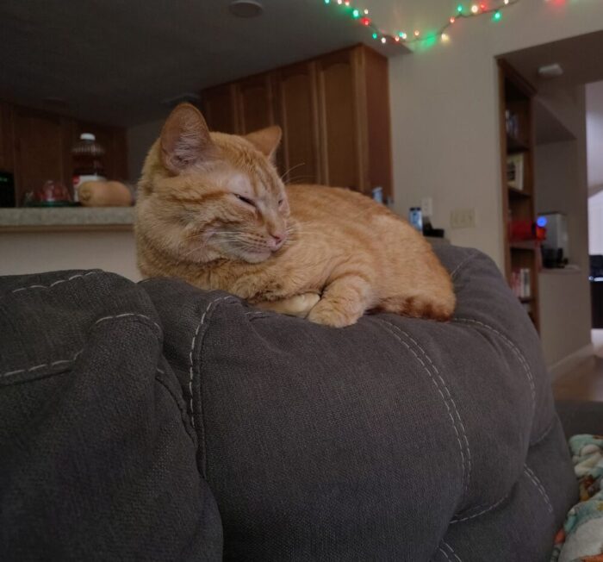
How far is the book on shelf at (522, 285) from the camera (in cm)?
369.9
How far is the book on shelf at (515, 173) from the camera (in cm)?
381.2
